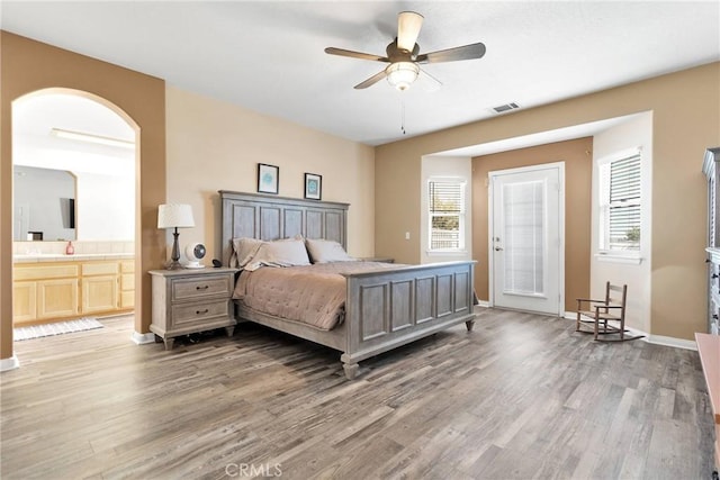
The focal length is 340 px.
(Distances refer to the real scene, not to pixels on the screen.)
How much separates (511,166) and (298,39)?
374 cm

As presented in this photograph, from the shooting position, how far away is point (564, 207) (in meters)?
4.73

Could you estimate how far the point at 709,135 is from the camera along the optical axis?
10.6ft

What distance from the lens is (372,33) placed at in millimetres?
2760

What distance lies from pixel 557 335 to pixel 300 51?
4.02m

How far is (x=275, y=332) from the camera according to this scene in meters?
4.04

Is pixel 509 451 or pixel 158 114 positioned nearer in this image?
pixel 509 451

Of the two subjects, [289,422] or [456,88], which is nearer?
[289,422]

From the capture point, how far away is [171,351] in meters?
3.29

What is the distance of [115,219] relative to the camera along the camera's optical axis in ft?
17.9

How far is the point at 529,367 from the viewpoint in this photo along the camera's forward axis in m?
2.92

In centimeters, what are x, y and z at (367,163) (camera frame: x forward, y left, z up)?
(620, -13, 140)

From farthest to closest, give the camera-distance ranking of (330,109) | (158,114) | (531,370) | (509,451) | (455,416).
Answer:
(330,109)
(158,114)
(531,370)
(455,416)
(509,451)

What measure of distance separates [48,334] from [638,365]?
236 inches

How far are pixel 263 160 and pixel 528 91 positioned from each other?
3.38m

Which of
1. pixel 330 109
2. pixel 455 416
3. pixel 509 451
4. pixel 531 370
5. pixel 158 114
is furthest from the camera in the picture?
pixel 330 109

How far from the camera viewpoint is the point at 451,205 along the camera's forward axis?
573 centimetres

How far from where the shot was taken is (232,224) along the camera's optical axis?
13.8 ft

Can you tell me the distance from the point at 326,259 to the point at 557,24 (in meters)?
3.40

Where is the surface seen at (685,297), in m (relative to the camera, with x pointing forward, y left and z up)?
(3.38, -3.25, -0.57)

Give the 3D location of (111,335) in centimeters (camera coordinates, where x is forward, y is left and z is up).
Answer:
(382, 280, -108)

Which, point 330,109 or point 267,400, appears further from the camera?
point 330,109

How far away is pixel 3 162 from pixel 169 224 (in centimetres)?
127
